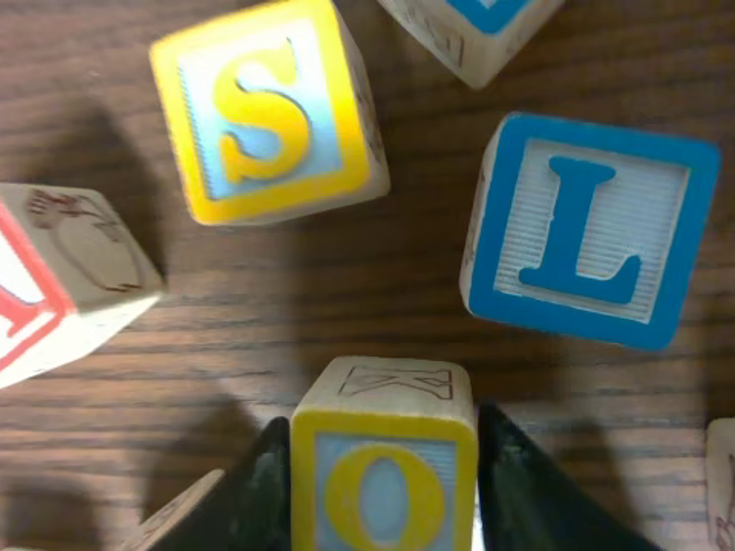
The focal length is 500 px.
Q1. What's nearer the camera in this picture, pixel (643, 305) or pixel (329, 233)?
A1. pixel (643, 305)

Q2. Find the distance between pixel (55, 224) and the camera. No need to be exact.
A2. 93 millimeters

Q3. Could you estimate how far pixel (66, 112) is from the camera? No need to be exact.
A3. 113 millimeters

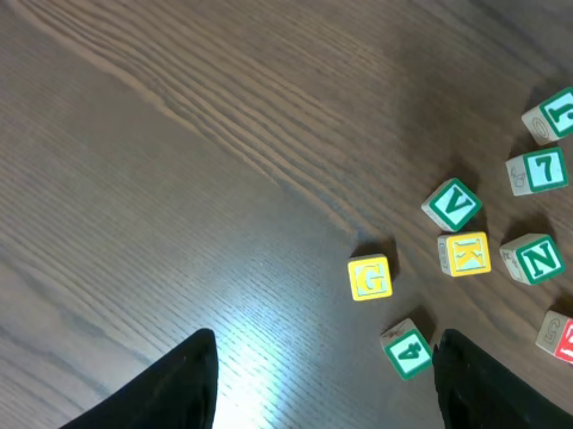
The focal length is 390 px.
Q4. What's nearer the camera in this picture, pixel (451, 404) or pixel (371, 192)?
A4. pixel (451, 404)

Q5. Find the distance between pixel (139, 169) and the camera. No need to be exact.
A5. 351 millimeters

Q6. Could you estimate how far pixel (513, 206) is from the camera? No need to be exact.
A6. 302 millimeters

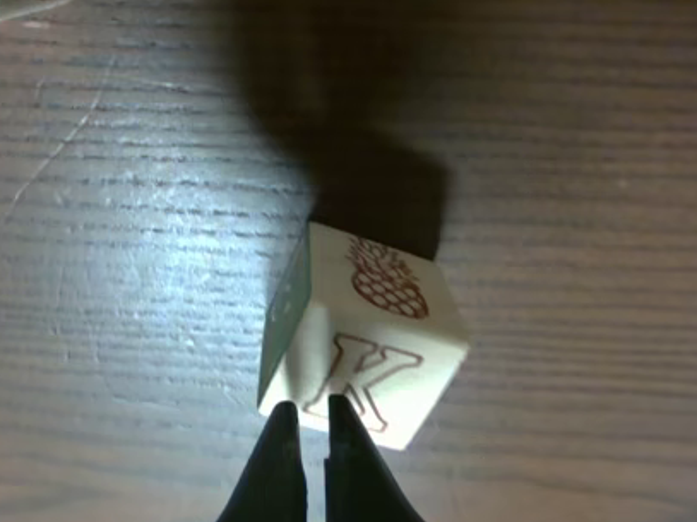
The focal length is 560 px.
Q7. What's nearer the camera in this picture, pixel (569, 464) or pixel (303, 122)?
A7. pixel (303, 122)

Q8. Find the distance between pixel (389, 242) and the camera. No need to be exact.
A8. 121 millimeters

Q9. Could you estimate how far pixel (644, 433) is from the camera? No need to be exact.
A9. 156 millimeters

